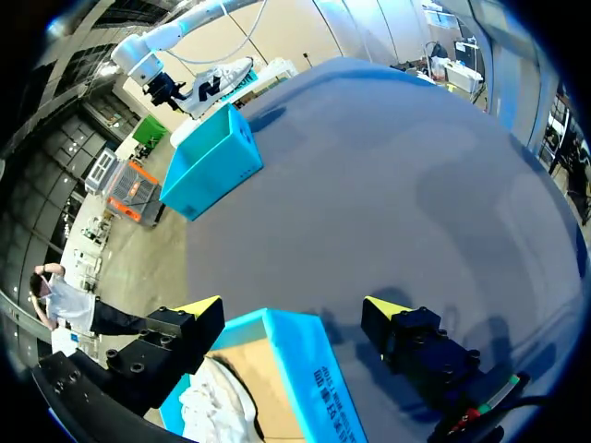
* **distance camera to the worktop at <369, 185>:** 34.8 centimetres
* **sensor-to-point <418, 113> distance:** 36.6 centimetres
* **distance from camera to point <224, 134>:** 73.9 centimetres
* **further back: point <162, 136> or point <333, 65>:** point <162, 136>
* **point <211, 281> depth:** 42.6 centimetres
